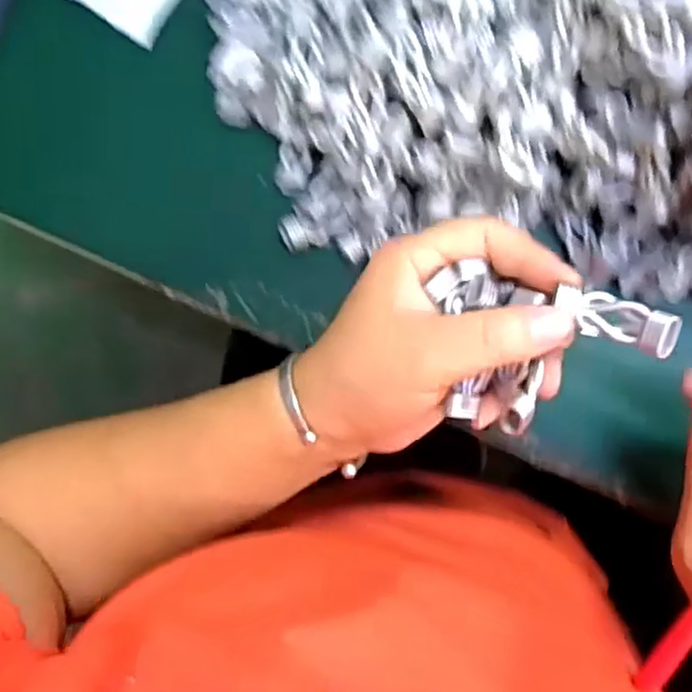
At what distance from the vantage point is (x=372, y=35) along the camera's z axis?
29.1 centimetres

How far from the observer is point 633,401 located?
14.37 inches

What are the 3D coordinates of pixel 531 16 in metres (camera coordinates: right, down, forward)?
(0.072, -0.127, 0.269)

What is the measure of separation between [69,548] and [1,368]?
42.67 inches

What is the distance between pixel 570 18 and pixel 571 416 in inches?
7.99

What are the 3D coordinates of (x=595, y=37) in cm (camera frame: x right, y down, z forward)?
(9.8, -12.0, 26.9)

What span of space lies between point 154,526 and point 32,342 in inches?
42.51

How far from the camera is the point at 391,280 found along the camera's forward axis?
0.268m

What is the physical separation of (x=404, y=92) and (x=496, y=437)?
0.174m

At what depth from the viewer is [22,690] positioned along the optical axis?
0.193m

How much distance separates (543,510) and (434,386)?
249 mm

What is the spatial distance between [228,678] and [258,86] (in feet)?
0.862

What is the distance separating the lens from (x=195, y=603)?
9.32 inches

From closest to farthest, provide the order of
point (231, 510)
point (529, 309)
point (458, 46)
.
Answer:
point (529, 309)
point (458, 46)
point (231, 510)

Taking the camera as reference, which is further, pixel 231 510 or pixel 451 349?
pixel 231 510

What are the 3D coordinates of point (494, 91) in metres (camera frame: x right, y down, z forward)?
(0.059, -0.100, 0.276)

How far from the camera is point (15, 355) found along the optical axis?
1.278 m

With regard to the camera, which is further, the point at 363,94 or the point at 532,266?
the point at 363,94

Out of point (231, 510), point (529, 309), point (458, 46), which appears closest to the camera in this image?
point (529, 309)

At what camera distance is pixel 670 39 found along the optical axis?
248mm

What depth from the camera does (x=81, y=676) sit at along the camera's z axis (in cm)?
20.7

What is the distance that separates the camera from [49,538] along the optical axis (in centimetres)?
30.2
